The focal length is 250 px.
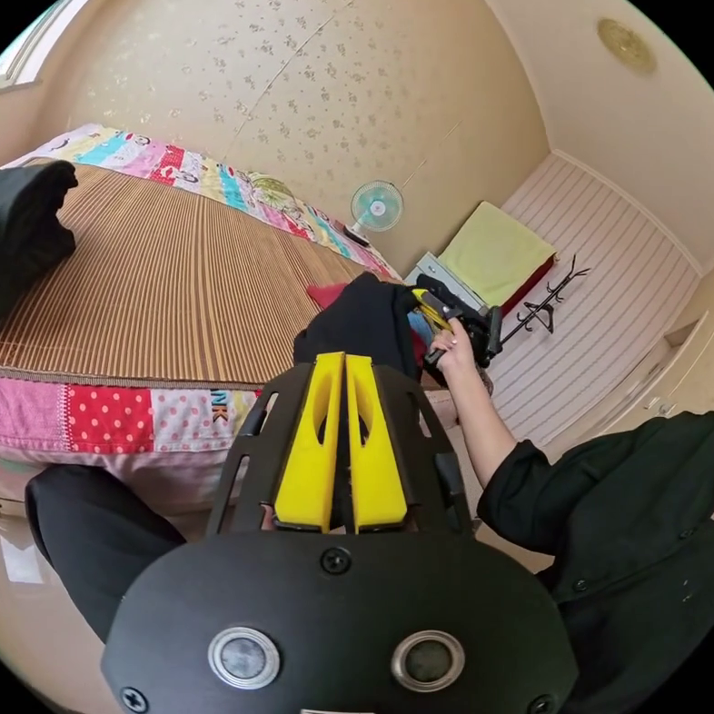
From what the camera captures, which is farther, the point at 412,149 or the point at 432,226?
the point at 432,226

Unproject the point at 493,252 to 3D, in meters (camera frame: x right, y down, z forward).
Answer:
(1.459, -1.108, 2.384)

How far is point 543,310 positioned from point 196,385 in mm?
2978

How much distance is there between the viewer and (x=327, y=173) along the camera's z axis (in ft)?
5.607

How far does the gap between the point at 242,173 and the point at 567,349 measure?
331.7cm

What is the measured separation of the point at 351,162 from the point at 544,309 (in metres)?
2.325

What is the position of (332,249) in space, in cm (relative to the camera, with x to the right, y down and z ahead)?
(-14.2, -61.8, 139.4)

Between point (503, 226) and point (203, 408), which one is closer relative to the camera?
point (203, 408)

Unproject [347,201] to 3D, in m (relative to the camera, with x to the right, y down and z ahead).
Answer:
(-0.075, -1.332, 1.963)

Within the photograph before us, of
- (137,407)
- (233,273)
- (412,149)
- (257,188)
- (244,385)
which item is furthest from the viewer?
(412,149)

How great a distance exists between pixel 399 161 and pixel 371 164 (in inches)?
11.00

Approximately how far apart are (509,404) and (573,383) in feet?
2.548

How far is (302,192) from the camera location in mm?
1736

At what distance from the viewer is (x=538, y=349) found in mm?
2410

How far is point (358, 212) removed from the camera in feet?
6.130

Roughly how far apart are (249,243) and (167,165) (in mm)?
798

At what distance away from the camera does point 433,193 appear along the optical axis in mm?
2230

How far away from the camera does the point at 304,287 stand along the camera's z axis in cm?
87.0

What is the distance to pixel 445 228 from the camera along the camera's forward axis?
103.83 inches

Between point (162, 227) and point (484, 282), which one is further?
point (484, 282)

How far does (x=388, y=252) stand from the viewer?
2560 millimetres

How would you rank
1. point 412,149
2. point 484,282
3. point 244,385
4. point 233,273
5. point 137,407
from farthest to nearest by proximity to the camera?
point 484,282 → point 412,149 → point 233,273 → point 244,385 → point 137,407

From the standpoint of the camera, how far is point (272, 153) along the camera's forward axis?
4.635 ft
